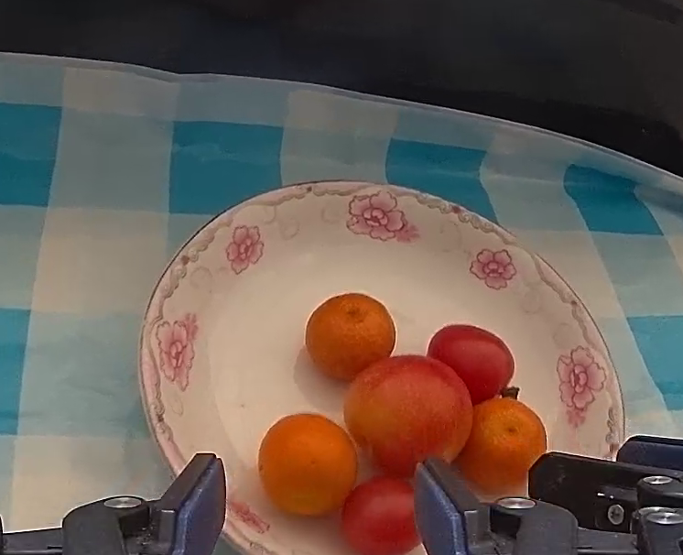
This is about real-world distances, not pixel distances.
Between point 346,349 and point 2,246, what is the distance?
155 mm

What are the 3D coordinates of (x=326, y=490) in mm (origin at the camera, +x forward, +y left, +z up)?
(208, 5, -67)

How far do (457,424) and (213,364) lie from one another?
0.302ft

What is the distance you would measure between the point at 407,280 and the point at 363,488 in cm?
11.3

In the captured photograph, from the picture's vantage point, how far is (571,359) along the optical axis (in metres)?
0.275

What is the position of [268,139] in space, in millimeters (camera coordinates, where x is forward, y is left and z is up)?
(342, 37, 70)

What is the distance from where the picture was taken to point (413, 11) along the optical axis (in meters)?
0.311

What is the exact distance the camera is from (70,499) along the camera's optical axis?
21.2 cm

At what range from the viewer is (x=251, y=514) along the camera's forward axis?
20.8cm

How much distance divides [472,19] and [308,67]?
3.34 inches

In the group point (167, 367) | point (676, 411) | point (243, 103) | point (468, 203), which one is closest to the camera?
point (167, 367)

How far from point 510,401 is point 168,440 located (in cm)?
12.2

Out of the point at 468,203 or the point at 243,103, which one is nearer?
the point at 243,103

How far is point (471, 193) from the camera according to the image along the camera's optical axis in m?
0.364

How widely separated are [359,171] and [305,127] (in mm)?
36

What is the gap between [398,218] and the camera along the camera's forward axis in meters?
0.305

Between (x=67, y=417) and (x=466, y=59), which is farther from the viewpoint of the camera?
(x=466, y=59)

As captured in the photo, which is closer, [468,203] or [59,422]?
[59,422]

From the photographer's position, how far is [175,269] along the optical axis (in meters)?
0.246

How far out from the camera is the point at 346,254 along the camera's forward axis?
299 millimetres

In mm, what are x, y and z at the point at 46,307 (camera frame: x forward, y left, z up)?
(259, 120, -11)

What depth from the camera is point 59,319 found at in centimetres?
25.7

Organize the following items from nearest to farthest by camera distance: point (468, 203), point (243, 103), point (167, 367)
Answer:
point (167, 367)
point (243, 103)
point (468, 203)
